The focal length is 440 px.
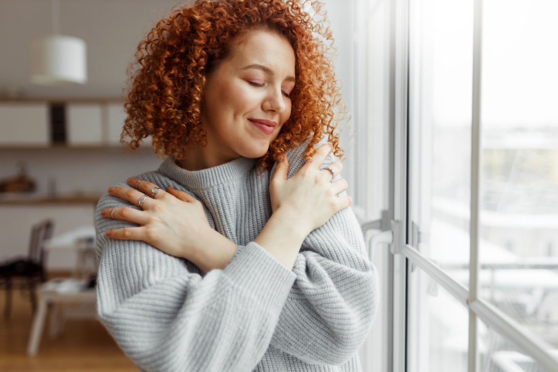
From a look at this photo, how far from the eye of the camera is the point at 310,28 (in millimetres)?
1112

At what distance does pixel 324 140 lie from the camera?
115 cm

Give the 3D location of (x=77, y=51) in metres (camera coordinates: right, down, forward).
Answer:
(-1.91, -1.28, 4.18)

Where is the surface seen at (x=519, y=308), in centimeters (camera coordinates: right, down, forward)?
(34, 17, 62)

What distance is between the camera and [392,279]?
1.36 metres

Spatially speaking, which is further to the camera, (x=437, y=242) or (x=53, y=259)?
(x=53, y=259)

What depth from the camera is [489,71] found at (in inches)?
27.9

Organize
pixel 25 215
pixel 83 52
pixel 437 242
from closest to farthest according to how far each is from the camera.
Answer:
pixel 437 242 < pixel 83 52 < pixel 25 215

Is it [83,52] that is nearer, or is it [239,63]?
[239,63]

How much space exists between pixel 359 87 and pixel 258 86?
31.2 inches

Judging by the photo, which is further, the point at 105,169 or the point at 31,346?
the point at 105,169

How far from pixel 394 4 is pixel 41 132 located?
5.87 m

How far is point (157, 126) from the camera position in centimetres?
111

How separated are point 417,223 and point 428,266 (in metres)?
0.18

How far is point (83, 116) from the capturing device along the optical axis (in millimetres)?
5906

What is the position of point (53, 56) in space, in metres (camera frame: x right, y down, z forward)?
(-2.08, -1.19, 4.05)

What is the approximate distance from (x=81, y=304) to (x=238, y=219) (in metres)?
4.14

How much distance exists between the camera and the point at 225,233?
1.01 metres

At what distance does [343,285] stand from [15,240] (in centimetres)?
608

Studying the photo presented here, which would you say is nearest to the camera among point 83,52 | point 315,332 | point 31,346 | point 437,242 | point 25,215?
point 315,332

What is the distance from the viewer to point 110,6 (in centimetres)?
620

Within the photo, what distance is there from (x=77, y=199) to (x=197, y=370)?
579cm

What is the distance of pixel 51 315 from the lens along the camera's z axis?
3.80 meters
